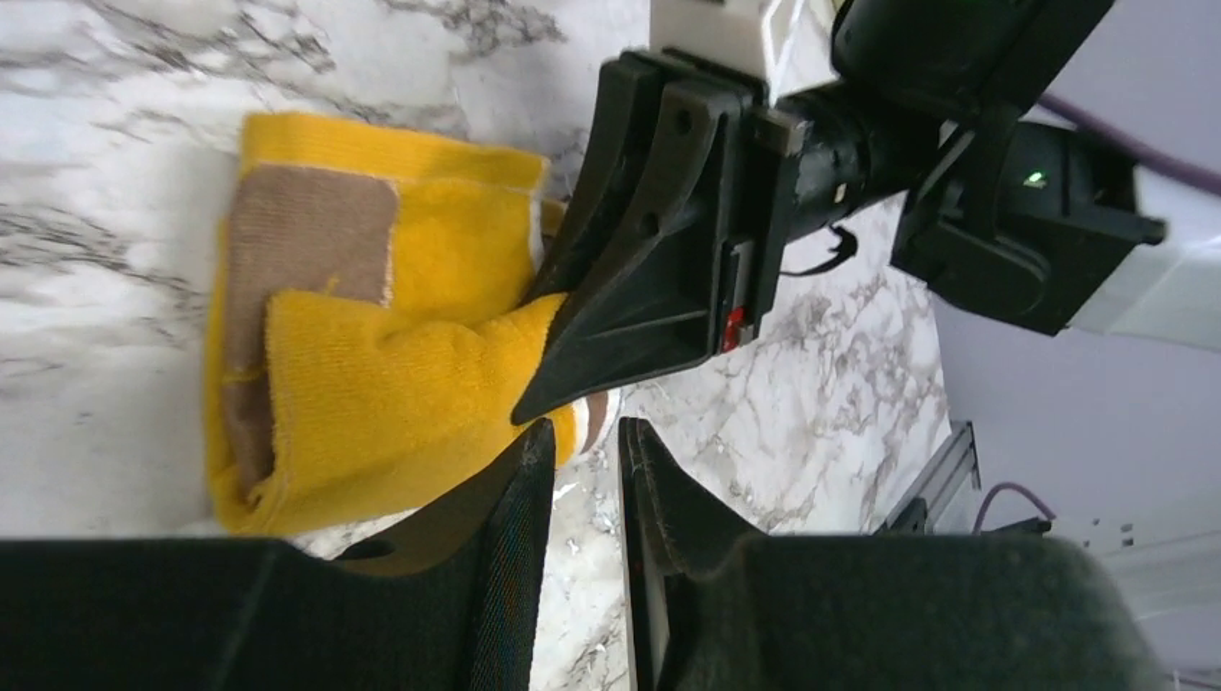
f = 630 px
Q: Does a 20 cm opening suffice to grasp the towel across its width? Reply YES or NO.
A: YES.
